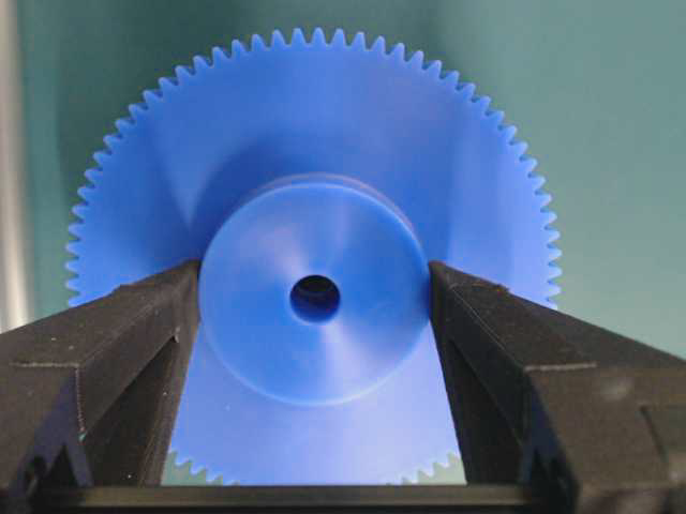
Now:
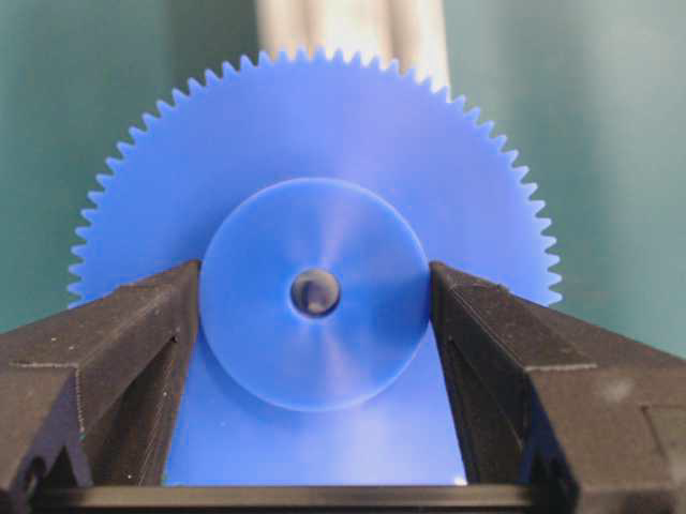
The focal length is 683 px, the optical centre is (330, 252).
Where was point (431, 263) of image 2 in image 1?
moved
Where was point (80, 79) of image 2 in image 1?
out of view
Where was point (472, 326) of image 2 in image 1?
on the gripper
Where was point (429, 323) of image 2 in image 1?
moved
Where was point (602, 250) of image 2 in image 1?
out of view
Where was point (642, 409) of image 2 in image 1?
on the gripper
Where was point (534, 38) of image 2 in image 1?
out of view
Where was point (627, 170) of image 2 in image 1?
out of view
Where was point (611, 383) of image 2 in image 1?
on the gripper
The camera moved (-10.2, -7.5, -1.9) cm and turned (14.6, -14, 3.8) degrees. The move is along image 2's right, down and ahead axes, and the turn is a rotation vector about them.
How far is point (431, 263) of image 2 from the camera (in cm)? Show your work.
In image 1: it moved, so can't triangulate
Depth: about 16.0 cm
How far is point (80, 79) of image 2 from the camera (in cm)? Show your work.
In image 1: out of view, so can't triangulate
Depth: about 27.0 cm
